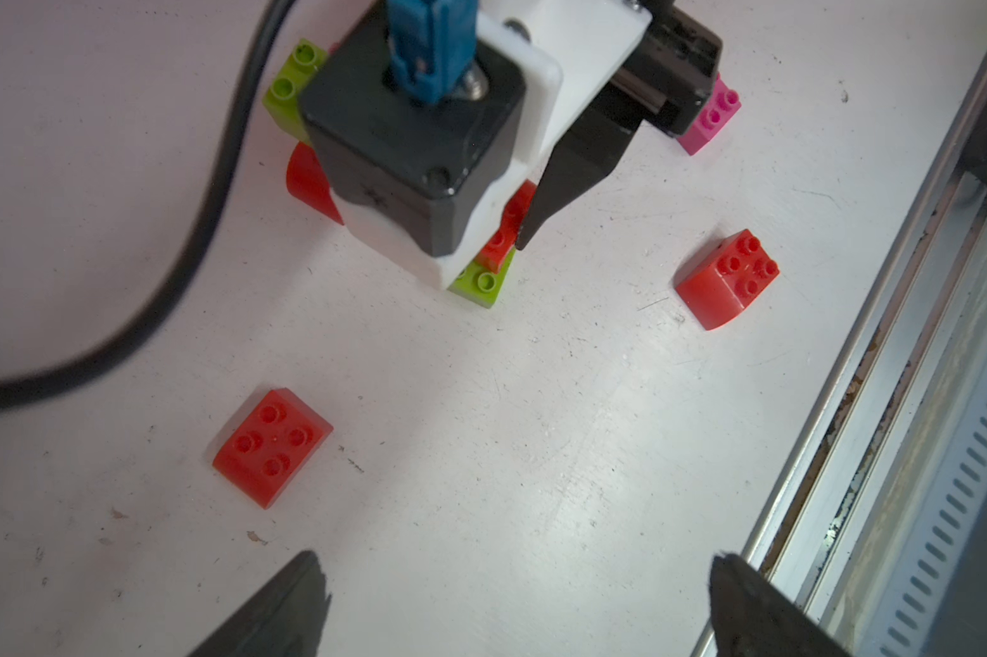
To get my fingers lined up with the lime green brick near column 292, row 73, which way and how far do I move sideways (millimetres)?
left: 88
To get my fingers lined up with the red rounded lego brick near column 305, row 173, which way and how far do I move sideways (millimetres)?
left: 102
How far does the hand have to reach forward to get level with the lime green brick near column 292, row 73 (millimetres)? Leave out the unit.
136
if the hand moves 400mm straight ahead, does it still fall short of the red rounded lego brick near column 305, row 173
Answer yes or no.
No.
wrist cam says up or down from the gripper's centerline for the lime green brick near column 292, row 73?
up
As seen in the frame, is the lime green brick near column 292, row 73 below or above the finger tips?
Above.
